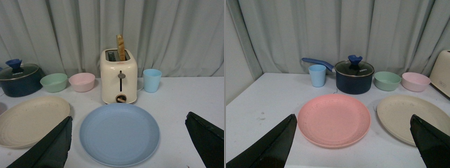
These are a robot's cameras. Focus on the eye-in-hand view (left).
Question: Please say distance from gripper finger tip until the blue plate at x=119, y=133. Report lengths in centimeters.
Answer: Roughly 33.0cm.

